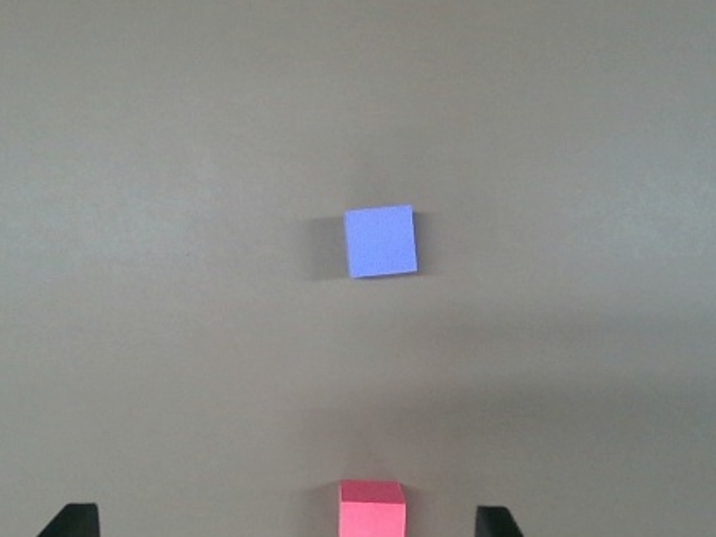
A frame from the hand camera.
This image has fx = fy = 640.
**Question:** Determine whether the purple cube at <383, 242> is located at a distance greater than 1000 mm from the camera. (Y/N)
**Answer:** N

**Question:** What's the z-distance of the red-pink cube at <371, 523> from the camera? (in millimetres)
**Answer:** 589 mm

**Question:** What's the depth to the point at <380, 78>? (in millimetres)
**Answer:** 638 mm

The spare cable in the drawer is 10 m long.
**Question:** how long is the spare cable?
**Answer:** 10 m

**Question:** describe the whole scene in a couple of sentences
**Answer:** The camera looks down at a plain grey surface with soft shadows and faint glare. Two cubes sit on it, one blue-purple and one pink-red, well apart from each other. Two dark gripper fingertips show at the bottom edge.

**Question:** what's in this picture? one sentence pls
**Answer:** A wrist-camera view of a plain grey surface with a blue-purple cube near the middle and a pink-red cube at the bottom edge between two dark gripper fingers.

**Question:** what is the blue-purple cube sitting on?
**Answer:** It's sitting on the plain grey surface.

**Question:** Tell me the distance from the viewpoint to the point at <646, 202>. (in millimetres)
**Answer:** 654 mm

